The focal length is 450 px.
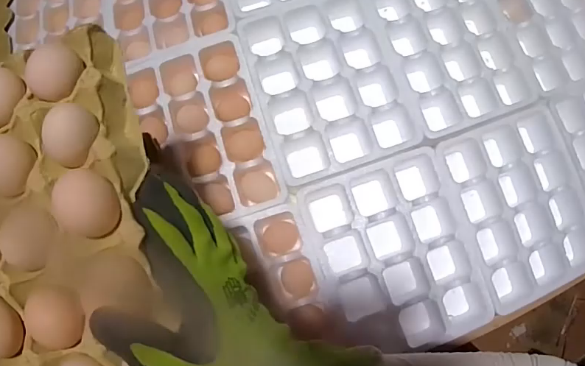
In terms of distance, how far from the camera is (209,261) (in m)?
0.250

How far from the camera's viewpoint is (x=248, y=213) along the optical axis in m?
0.539

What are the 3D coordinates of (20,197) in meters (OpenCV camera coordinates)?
(-0.179, 0.014, 0.257)

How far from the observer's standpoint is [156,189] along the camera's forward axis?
0.277m

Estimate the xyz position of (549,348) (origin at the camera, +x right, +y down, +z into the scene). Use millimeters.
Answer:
(816, 569, 1234)

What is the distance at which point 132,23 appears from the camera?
605 mm

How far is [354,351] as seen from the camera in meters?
0.259

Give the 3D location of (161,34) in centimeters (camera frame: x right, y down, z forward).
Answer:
(-19.3, -20.8, 60.8)

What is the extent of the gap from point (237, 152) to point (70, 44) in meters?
0.338

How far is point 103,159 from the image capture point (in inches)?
9.80

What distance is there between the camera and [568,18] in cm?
57.4

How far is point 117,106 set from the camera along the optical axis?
287 mm

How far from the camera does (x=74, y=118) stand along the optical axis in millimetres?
250
